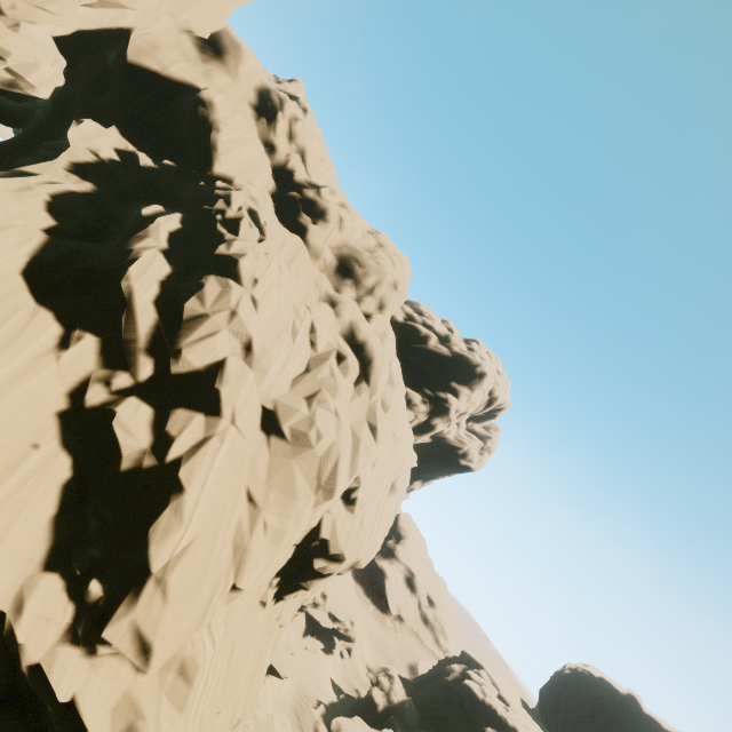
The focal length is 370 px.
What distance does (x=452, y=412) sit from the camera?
39.9m

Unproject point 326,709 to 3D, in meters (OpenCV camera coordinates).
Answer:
(-4.84, 42.20, 44.94)

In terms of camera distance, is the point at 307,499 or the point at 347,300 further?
the point at 347,300

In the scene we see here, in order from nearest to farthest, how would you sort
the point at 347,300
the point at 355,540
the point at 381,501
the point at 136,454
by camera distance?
the point at 136,454 < the point at 355,540 < the point at 381,501 < the point at 347,300

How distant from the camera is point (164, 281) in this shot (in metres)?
14.2

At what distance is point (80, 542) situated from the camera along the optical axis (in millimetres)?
10109

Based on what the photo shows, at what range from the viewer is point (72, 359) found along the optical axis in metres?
11.9

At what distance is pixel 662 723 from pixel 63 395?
74655 millimetres

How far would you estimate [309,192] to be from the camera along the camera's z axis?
92.2 ft

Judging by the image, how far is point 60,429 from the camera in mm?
11039

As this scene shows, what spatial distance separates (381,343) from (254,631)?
16.2 meters

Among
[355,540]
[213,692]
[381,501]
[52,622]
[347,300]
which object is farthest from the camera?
[347,300]

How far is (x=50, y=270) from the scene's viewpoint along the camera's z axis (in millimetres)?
12586

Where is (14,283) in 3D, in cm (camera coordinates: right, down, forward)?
(-1104, -260, 1149)

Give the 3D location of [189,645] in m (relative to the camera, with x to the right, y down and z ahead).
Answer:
(-4.94, 7.82, 10.23)

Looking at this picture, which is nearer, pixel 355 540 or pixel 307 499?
pixel 307 499

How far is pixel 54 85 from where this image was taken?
1852 cm

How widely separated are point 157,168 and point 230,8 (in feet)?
50.3

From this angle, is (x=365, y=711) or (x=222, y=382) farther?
(x=365, y=711)

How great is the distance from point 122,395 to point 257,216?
11879mm

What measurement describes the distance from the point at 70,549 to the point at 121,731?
4449mm

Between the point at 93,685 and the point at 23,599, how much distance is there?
8.48ft

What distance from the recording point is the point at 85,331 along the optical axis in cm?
1248
